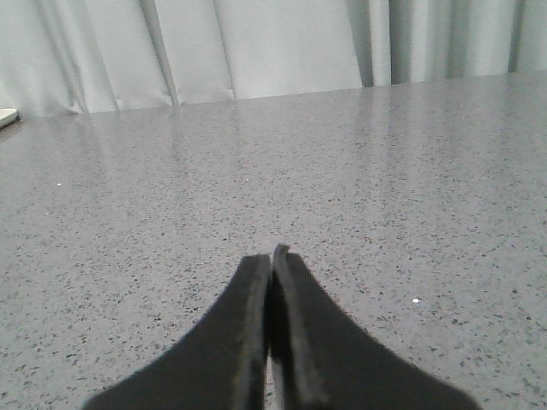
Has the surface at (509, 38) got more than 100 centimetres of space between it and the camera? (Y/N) N.
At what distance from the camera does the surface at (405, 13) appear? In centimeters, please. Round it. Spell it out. Sixty-three centimetres.
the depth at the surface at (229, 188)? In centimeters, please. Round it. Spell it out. Thirty-eight centimetres.
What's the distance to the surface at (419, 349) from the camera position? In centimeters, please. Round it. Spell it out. Twenty centimetres.
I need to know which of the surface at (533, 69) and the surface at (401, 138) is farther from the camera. The surface at (533, 69).
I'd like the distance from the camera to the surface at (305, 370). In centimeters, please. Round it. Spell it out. Seven centimetres.
